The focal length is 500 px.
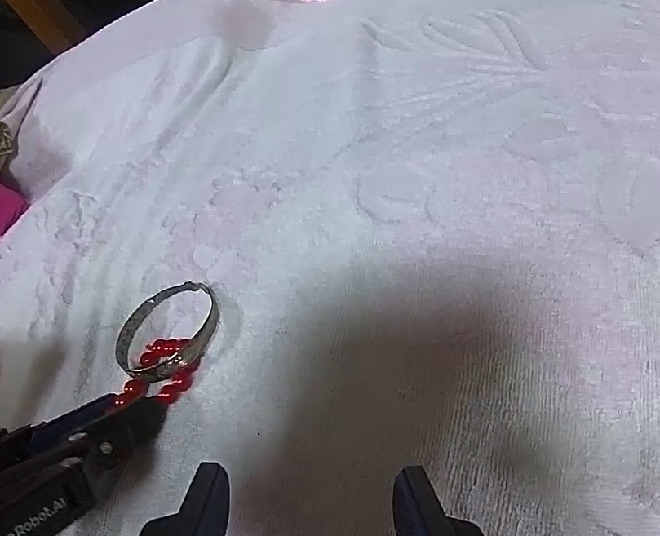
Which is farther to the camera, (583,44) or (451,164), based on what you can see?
(583,44)

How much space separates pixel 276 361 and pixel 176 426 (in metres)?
0.057

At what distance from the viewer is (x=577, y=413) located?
14.7cm

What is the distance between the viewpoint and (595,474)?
0.132 meters

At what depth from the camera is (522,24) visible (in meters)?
0.311

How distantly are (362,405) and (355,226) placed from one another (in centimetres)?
9.1

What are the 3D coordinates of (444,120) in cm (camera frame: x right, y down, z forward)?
(6.3, -8.3, 26.6)

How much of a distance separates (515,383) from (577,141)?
0.130 m

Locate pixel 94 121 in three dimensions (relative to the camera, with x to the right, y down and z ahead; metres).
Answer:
(-0.295, -0.196, 0.573)

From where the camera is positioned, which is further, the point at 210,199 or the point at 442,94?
the point at 210,199

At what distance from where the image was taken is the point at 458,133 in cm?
25.4

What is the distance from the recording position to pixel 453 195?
22.7cm

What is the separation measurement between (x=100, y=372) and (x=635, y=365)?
0.270 meters

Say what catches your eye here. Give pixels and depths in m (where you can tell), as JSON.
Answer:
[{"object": "beads", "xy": [168, 352], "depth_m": 0.242}, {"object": "bangle", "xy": [209, 313]}]

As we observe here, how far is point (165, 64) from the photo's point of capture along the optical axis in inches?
20.22

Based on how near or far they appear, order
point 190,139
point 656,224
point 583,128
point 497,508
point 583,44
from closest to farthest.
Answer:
point 497,508 < point 656,224 < point 583,128 < point 583,44 < point 190,139

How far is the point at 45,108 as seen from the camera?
60.6 cm

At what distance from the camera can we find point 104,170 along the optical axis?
468 millimetres
